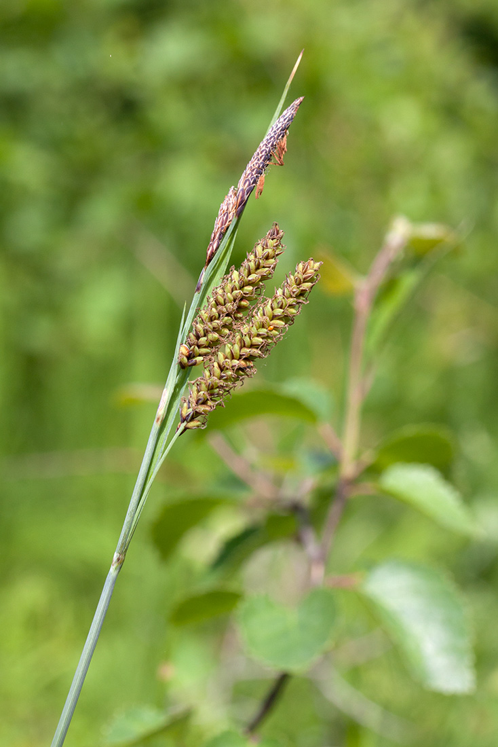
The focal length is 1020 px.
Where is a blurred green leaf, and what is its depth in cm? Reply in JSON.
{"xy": [423, 623], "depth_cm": 26.7}
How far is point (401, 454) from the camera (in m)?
0.295
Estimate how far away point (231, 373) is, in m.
0.192
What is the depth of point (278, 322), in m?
0.192
